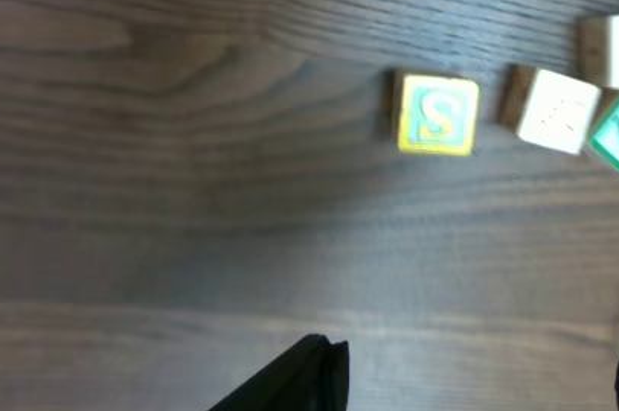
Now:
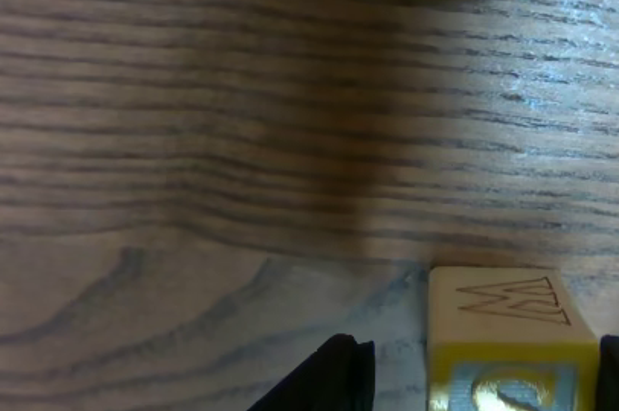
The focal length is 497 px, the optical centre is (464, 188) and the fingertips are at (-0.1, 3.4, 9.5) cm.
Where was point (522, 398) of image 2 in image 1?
[444, 109]
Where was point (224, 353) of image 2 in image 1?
[276, 112]
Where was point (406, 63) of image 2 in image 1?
out of view
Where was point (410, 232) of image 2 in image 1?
[384, 49]
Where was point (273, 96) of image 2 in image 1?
out of view
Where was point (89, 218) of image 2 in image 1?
[211, 25]
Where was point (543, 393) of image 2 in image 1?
[453, 107]
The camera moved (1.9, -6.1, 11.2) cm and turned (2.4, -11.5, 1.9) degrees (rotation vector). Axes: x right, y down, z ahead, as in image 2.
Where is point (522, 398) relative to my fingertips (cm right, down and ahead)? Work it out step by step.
In image 1: (444, 109)
Lens distortion: small
With the camera's turn undone = (444, 109) rotated by (-2.4, 11.5, -1.9) degrees = (542, 129)
Shift in y = 129 - 398 = -269 px
Pixels from centre = 129 - 188 = -59 px
Depth = (focal length * move down - pixels from centre * move ahead) / shift = (497 * (-6.1) - (-59) * 11.2) / (-269) = (-3031.7 - (-660.8)) / (-269) = -2370.9 / (-269) = 8.8 cm
Right of the camera = (x - centre x) * depth / focal length = (522 - 464) * 8.8 / 497 = 1.0 cm
Down from the camera = (y - centre y) * depth / focal length = (398 - 188) * 8.8 / 497 = 3.7 cm
Offset = (right, down, depth) - fingertips = (1.0, 3.7, 8.8) - (-0.1, 3.4, 9.5) = (1.1, 0.3, -0.7) cm
Between the fingers? yes
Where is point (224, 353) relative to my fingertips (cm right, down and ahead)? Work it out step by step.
In image 1: (276, 112)
Lens distortion: small
With the camera's turn undone = (276, 112) rotated by (-2.4, 11.5, -1.9) degrees = (382, 141)
Shift in y = 141 - 353 = -212 px
Pixels from centre = 141 - 188 = -47 px
Depth = (focal length * move down - pixels from centre * move ahead) / shift = (497 * (-6.1) - (-47) * 11.2) / (-212) = (-3031.7 - (-526.4)) / (-212) = -2505.3 / (-212) = 11.8 cm
Right of the camera = (x - centre x) * depth / focal length = (224 - 464) * 11.8 / 497 = -5.7 cm
Down from the camera = (y - centre y) * depth / focal length = (353 - 188) * 11.8 / 497 = 3.9 cm
Offset = (right, down, depth) - fingertips = (-5.7, 3.9, 11.8) - (-0.1, 3.4, 9.5) = (-5.6, 0.5, 2.3) cm
Between the fingers? no
